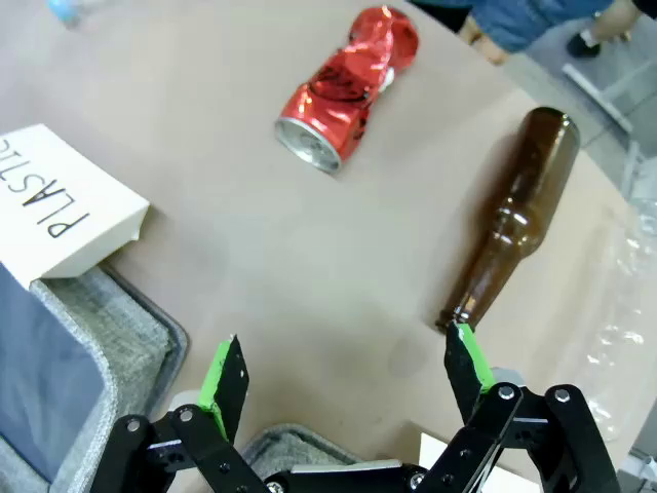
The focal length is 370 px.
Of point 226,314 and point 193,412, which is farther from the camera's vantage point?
point 226,314

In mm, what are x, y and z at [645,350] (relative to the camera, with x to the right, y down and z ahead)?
(303, 95, 262)

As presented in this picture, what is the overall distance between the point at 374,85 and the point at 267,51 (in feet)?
0.315

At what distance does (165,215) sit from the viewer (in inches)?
8.99

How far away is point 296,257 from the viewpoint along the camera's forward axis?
0.771 ft

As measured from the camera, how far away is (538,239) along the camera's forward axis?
0.232 metres

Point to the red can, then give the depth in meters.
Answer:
[349,86], 0.220 meters

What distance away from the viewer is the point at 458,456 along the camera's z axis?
0.074 m

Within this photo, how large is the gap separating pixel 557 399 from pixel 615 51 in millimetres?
1911

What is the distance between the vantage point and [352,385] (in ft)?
0.757

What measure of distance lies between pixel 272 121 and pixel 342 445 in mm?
224

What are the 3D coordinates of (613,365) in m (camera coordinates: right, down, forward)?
(0.249, 0.100, 0.255)

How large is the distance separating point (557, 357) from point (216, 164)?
0.292 m

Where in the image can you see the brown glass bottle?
[509, 216]

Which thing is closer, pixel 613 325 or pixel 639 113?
pixel 613 325

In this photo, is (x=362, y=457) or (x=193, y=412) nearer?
(x=193, y=412)

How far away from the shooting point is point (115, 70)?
0.240 m

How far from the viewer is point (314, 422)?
225 mm

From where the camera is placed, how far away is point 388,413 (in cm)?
23.1
